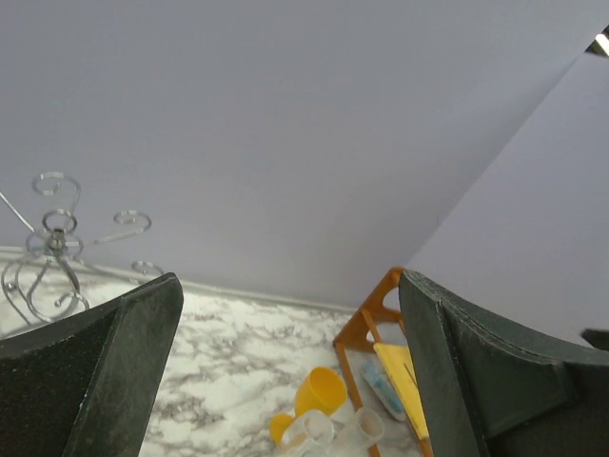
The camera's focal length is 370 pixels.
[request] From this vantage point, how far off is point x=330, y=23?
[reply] 67.9 centimeters
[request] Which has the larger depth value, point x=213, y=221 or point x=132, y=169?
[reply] point x=213, y=221
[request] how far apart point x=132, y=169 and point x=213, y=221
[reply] 21.1 centimeters
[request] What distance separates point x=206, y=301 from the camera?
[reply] 94.0 centimeters
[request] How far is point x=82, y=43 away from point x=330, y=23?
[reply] 41.9 centimeters
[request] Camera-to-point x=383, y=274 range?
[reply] 119.7 centimeters
